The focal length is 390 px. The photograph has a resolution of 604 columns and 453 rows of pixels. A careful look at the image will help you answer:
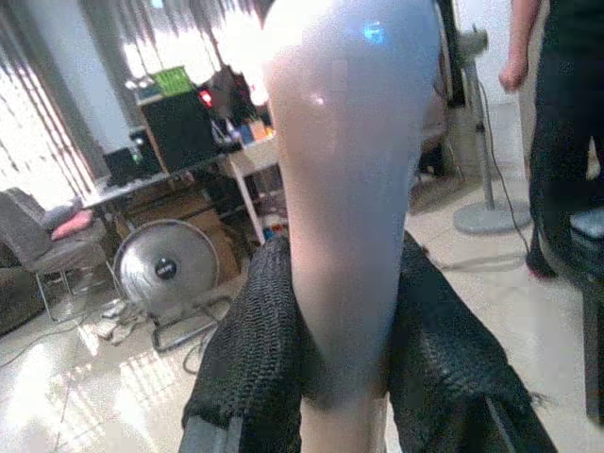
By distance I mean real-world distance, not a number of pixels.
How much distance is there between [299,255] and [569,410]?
1113mm

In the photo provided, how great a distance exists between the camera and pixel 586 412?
868 mm

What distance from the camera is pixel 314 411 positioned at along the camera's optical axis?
7.6 cm

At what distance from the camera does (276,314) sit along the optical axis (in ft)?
0.213

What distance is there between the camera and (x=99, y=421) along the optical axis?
1277 millimetres

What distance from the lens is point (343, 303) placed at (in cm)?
6.4

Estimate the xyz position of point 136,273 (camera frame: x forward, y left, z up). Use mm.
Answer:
(1527, 677, -185)

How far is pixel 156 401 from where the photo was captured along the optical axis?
4.222ft

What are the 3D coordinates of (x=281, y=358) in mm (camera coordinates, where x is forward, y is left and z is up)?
(57, 4, -20)

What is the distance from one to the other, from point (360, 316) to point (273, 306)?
0.049 feet

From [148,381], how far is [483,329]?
5.087 feet

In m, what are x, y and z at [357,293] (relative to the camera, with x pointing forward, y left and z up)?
(0.063, -0.008, -0.011)

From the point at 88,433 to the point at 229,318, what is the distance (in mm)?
1509

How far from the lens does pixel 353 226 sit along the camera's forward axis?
0.197ft

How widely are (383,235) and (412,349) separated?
22 mm

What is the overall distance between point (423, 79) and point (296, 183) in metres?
0.027

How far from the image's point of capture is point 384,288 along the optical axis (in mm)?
64

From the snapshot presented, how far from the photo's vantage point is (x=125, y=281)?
152.5cm
